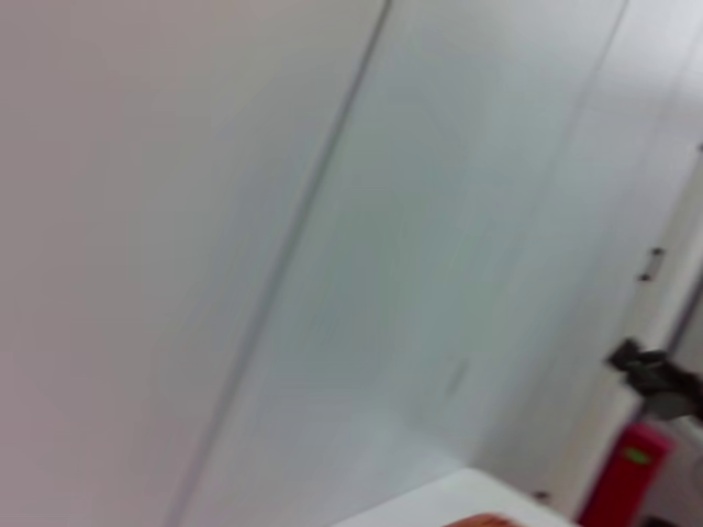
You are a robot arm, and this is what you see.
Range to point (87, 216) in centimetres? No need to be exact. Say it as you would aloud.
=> Twenty-seven centimetres.
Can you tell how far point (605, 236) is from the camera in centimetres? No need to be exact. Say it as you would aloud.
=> Eighty-eight centimetres.
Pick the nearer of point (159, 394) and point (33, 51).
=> Point (33, 51).
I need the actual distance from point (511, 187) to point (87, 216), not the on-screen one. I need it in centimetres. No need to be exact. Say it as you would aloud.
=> Forty-two centimetres.
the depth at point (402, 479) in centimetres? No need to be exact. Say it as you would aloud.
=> Sixty-five centimetres.
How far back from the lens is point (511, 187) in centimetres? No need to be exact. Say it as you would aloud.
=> Sixty centimetres.
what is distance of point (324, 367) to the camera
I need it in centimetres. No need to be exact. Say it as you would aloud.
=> Forty-five centimetres.
